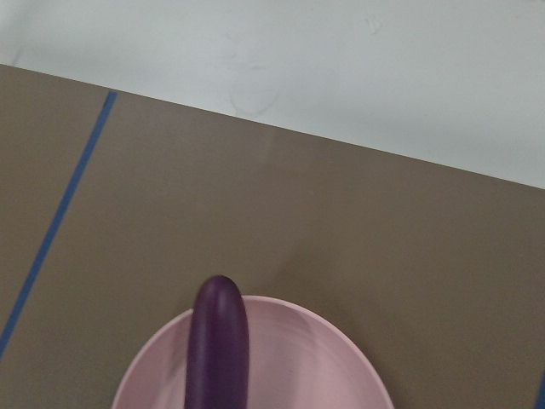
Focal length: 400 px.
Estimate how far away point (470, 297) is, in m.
0.264
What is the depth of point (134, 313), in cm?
32.7
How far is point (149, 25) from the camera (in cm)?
52.5
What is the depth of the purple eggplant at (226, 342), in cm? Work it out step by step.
True span: about 3.6 cm
Endpoints: (189, 341), (248, 344)
Span in the image = sqrt((248 - 189)^2 + (344 - 341)^2) = 59 px
Distance from the camera = focal length * true span / span in the image = 400 * 3.6 / 59 = 24.4 cm
